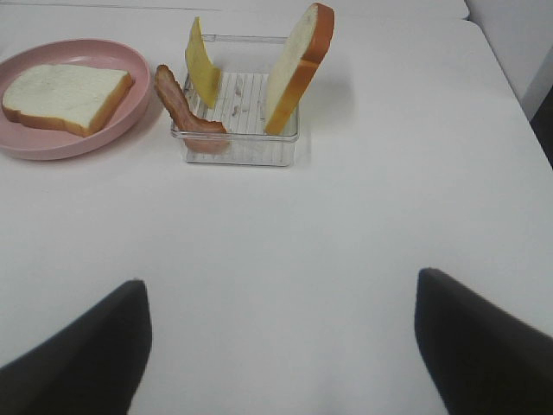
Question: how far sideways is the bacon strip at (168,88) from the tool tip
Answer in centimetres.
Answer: It's 10.2 centimetres to the left.

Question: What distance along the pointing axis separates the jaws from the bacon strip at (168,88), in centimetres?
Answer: Around 34.7 centimetres to go.

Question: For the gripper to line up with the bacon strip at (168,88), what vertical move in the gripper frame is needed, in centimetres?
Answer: Go 1.4 centimetres up.

